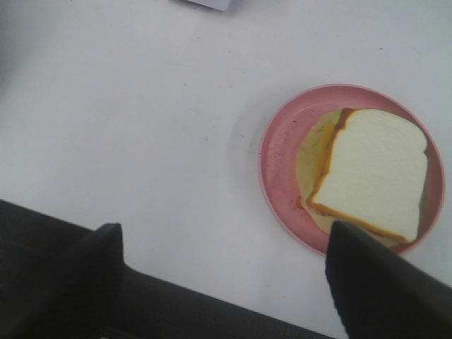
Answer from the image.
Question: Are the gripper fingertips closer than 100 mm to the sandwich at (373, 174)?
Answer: No.

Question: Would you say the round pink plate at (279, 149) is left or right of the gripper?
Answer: Hmm, right.

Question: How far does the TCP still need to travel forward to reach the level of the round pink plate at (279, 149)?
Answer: 298 mm.

